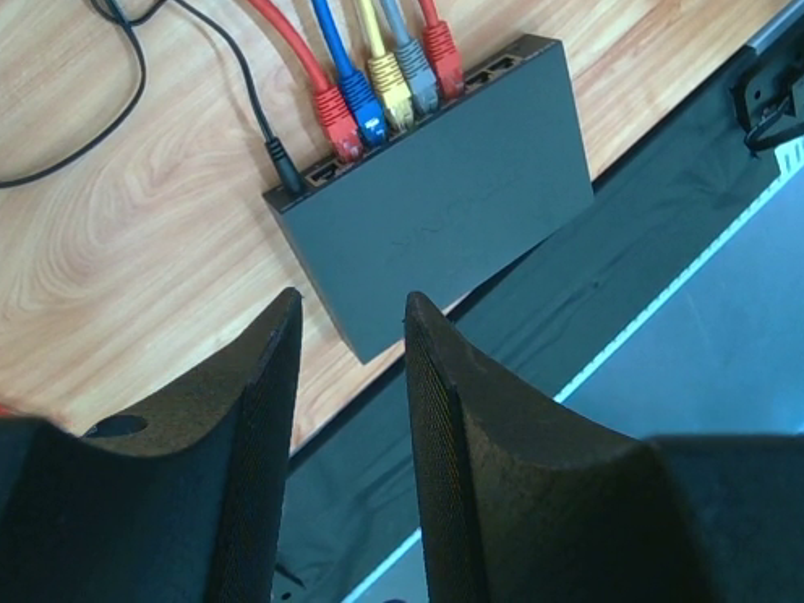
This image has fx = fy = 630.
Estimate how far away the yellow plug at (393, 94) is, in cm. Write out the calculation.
Real span ~ 3.5 cm
Edge pixels: (378, 57), (408, 129)
Span in pixels = sqrt((408 - 378)**2 + (129 - 57)**2) = 78 px
Distance from the camera = focal length * real span / span in pixels = 630 * 3.5 / 78 = 28.3 cm
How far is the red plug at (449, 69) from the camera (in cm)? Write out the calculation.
Real span ~ 3.4 cm
Edge pixels: (432, 26), (459, 95)
Span in pixels = sqrt((459 - 432)**2 + (95 - 26)**2) = 74 px
Distance from the camera = focal length * real span / span in pixels = 630 * 3.4 / 74 = 28.9 cm
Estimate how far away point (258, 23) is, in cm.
25.9
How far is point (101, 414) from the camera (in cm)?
29.3
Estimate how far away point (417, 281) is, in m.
0.316
